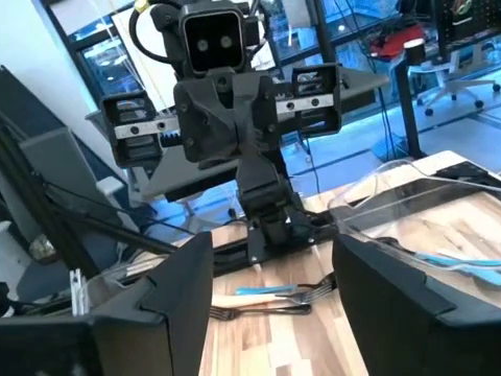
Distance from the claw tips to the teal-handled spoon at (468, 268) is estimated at 42.4 cm.
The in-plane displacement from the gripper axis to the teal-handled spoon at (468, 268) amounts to 26.7 cm to the right and 19.1 cm down.
